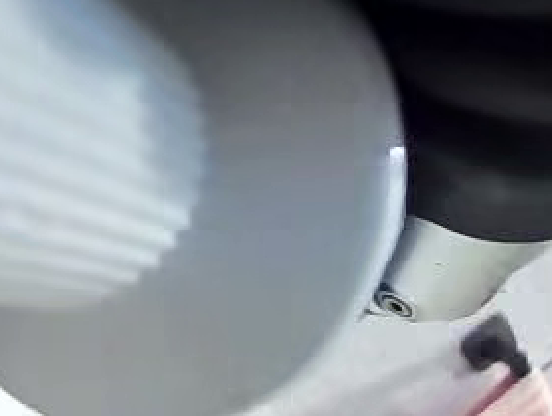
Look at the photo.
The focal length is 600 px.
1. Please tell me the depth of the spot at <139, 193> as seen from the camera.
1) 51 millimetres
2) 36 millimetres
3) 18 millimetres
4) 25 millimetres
1
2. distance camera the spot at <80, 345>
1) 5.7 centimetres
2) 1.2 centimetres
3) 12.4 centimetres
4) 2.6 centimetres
1
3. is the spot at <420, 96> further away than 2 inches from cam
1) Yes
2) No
1
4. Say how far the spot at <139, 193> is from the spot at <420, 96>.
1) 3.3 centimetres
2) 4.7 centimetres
1
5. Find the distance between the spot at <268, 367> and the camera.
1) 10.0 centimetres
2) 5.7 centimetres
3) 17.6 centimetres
2
